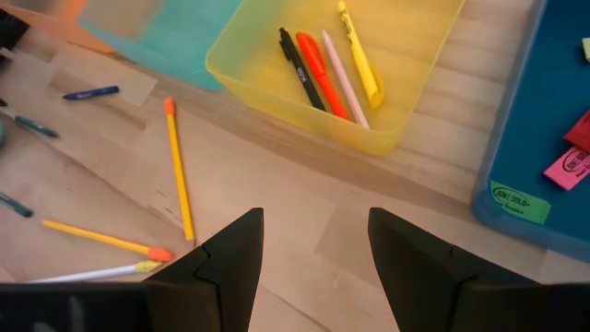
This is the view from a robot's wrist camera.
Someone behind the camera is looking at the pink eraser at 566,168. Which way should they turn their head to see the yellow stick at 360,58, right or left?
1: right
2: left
2: left
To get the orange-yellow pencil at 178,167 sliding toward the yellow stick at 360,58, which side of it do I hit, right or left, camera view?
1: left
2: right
1: left
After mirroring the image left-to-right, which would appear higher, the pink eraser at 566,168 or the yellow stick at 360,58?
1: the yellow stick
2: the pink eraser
1: the yellow stick
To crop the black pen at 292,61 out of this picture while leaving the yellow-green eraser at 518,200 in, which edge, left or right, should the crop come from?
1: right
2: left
2: left
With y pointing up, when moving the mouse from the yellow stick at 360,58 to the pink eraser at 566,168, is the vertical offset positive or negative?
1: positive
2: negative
2: negative
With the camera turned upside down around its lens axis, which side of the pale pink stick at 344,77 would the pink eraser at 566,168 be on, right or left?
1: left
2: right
1: left
